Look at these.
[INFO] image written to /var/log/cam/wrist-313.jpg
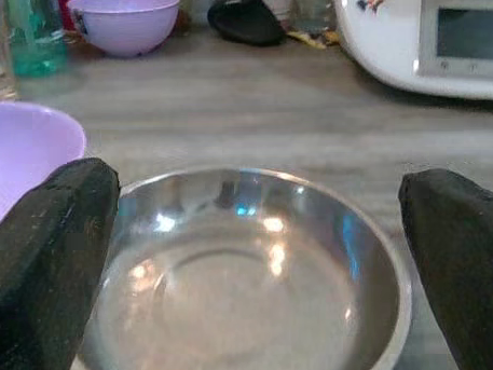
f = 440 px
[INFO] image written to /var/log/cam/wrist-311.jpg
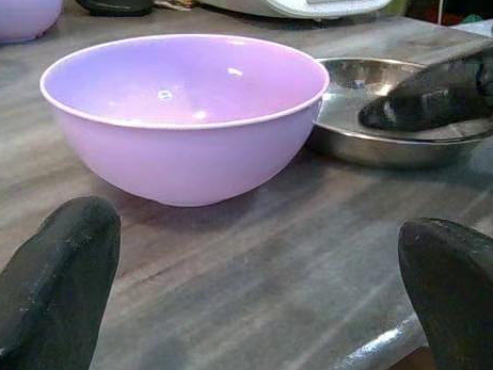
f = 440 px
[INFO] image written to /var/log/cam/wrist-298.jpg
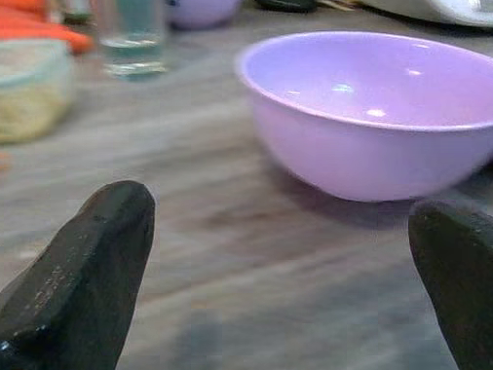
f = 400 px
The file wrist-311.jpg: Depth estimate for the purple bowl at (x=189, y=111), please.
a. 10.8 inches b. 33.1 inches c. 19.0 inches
a
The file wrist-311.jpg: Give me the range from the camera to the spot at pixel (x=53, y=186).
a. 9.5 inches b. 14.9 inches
a
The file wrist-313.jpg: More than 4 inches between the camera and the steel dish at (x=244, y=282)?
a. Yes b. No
a
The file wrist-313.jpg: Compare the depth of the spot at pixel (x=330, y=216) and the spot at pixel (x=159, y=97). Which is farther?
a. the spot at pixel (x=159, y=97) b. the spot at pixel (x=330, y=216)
a
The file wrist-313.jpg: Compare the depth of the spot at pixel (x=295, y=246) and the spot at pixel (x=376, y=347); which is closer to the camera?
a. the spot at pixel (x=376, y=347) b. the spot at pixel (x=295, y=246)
a
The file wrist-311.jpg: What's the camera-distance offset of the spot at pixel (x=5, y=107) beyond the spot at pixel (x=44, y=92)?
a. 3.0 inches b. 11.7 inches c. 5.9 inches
c
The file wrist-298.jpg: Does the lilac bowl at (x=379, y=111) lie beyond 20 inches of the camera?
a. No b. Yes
a
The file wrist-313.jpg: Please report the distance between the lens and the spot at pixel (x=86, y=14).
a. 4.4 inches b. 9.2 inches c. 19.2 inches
c
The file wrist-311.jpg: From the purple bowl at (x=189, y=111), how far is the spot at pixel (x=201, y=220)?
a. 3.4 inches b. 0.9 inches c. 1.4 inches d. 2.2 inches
a
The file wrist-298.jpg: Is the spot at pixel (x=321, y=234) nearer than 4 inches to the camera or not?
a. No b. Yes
a
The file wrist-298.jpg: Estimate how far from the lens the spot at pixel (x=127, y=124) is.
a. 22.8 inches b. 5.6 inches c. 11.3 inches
c
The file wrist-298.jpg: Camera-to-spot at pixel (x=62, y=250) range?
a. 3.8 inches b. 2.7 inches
b
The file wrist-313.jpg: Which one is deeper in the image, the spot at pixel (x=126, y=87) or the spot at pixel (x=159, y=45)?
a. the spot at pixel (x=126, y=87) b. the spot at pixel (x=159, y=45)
b
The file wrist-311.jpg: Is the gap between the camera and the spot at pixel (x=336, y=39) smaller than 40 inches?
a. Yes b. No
a
